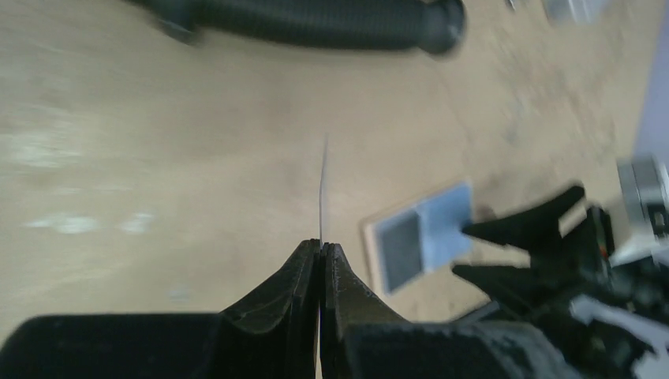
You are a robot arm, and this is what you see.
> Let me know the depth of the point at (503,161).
Roughly 44.3cm.
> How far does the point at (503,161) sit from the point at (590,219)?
Roughly 16.2cm.
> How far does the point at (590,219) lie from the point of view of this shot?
Roughly 29.4cm.
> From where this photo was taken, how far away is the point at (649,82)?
Roughly 58.2cm.
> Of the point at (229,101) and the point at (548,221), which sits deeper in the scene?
The point at (548,221).
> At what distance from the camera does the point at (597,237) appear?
Roughly 27.6cm.
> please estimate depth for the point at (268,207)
Roughly 29.8cm.
